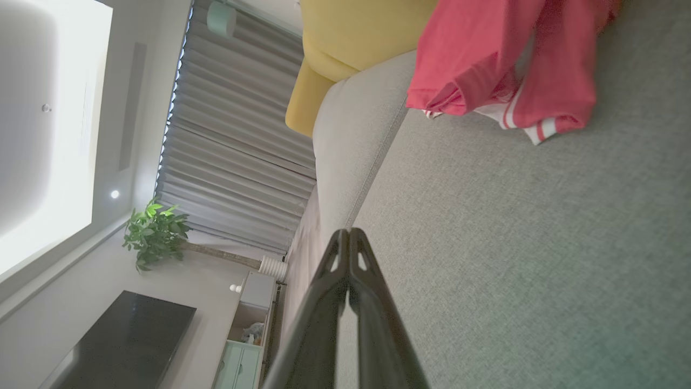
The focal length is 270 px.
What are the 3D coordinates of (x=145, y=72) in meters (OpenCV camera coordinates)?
(-2.222, -1.593, 2.865)

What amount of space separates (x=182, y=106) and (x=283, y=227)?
199.8cm

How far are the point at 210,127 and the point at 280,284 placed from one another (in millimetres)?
2161

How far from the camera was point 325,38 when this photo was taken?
41.38 inches

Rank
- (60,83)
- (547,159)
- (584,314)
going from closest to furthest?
1. (584,314)
2. (547,159)
3. (60,83)

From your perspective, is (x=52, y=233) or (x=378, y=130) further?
(x=52, y=233)

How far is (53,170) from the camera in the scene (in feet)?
7.740

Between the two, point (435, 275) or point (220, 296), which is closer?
point (435, 275)

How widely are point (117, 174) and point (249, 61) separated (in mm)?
2047

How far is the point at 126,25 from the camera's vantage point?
2359 millimetres

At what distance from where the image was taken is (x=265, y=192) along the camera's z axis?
3.749 meters

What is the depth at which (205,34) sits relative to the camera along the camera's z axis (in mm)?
2925

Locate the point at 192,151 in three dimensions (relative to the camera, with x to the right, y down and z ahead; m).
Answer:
(-1.981, -0.841, 3.418)

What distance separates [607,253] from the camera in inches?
4.35

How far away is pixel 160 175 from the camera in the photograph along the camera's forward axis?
11.513ft

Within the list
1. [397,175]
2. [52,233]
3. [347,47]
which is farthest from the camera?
[52,233]

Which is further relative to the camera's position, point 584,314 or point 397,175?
point 397,175

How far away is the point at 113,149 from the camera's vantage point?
2867mm

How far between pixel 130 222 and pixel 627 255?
12.692ft

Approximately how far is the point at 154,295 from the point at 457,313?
3344 mm

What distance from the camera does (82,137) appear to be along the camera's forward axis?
250.2cm

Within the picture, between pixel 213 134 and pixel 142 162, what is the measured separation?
3.224 ft

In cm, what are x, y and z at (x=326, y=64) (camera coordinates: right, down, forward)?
(-12.3, -93.1, 162.4)
